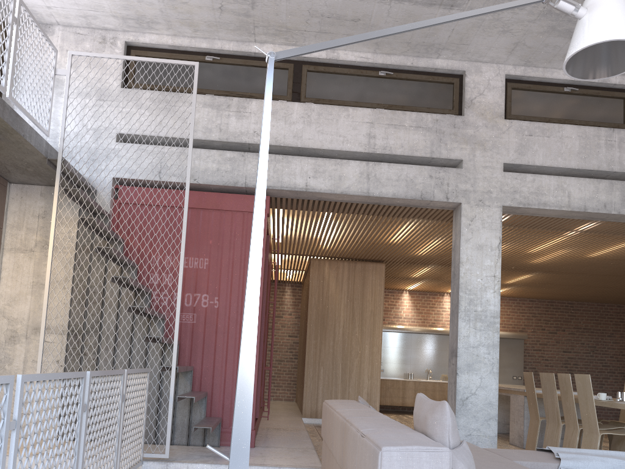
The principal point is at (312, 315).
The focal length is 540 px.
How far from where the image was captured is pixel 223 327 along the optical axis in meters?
6.53

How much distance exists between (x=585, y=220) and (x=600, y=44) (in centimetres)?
466

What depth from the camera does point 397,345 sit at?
14.1 meters

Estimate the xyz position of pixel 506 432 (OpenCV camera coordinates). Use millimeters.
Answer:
(3727, 2251, 10262)

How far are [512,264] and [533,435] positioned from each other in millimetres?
3976

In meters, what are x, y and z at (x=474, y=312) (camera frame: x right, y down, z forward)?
(2.01, -0.03, 6.62)

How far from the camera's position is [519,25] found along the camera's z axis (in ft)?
20.1

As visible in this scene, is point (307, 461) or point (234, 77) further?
point (234, 77)

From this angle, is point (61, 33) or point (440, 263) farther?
point (440, 263)

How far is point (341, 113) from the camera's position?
22.1 feet

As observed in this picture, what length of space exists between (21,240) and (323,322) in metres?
5.58

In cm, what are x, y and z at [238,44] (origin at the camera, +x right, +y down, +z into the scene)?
(-93, -340, 674)

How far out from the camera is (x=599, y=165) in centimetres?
690

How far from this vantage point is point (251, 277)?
8.68 feet

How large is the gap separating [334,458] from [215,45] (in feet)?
17.5

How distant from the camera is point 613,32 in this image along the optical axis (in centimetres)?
302

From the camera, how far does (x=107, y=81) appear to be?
6.59 metres

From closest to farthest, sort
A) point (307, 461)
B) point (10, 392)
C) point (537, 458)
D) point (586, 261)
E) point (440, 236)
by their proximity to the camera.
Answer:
point (10, 392), point (537, 458), point (307, 461), point (440, 236), point (586, 261)

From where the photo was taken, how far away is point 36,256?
20.8 feet

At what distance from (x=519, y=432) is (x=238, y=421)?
23.1 feet

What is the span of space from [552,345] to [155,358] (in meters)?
12.0

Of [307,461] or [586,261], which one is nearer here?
[307,461]

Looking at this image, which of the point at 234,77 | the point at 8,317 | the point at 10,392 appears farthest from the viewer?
the point at 234,77
